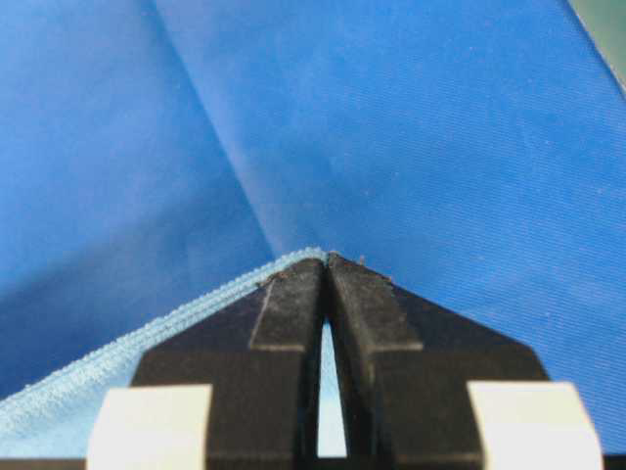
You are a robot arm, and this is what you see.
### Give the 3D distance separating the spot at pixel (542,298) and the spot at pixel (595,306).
2.1 cm

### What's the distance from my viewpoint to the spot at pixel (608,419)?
24.2 cm

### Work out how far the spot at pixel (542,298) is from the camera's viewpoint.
25.5 cm

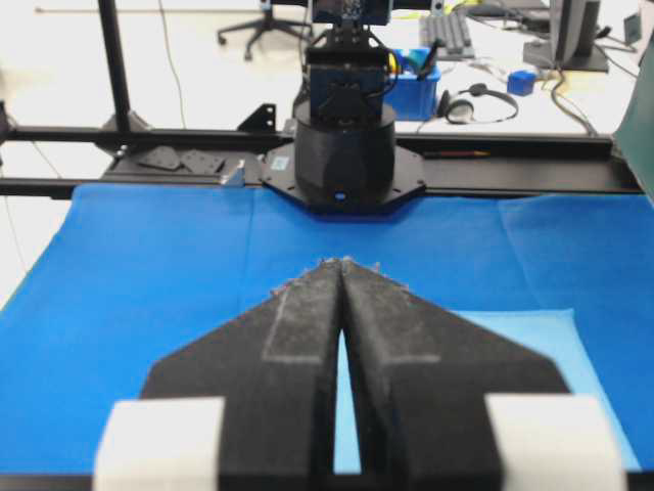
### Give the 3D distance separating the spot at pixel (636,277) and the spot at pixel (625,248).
5.4 cm

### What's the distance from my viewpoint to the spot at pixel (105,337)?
55.4 cm

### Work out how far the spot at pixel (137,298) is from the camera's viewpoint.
60.1 cm

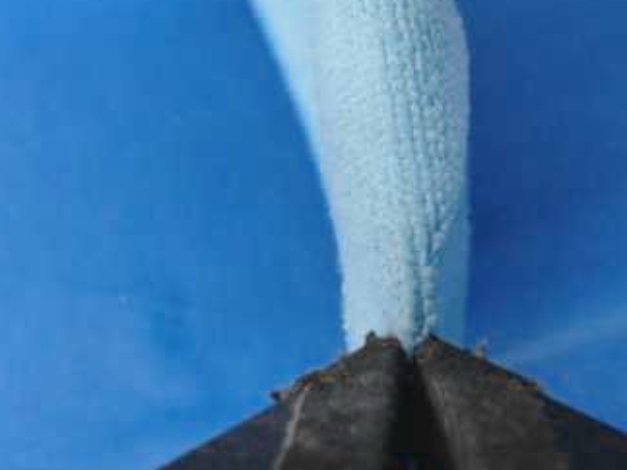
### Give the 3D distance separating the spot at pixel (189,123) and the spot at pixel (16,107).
5.0 cm

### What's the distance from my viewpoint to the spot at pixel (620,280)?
33.1 cm

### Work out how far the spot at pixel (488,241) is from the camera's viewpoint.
33.8 cm

